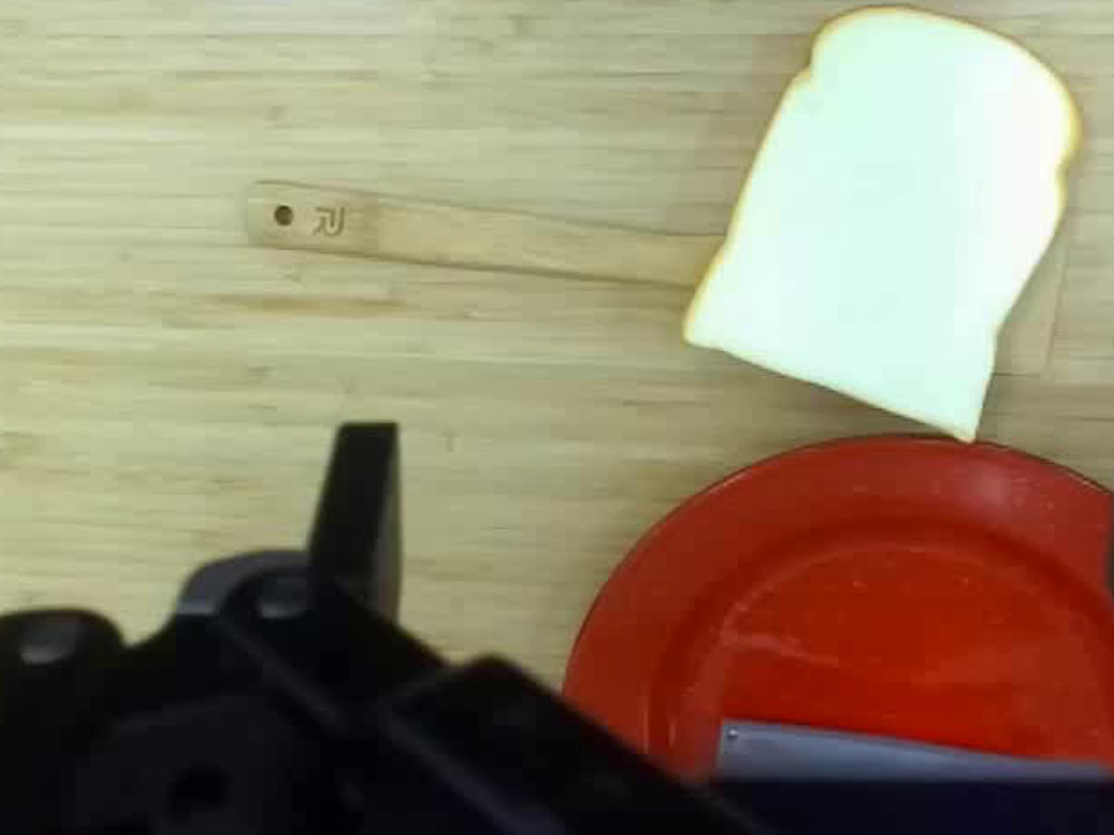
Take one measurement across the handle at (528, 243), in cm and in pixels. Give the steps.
True span: about 18.1 cm
Edges: (245, 210), (708, 264)
Apparent span = sqrt((708 - 245)^2 + (264 - 210)^2) = 466 px
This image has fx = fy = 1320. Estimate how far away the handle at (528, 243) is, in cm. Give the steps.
Distance = focal length * true span / apparent span = 1320 * 18.1 / 466 = 51.3 cm
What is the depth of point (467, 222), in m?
0.504
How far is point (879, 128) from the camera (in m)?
0.461
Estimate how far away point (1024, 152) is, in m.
0.452
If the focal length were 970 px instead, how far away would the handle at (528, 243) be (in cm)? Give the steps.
Distance = focal length * true span / apparent span = 970 * 18.1 / 466 = 37.7 cm
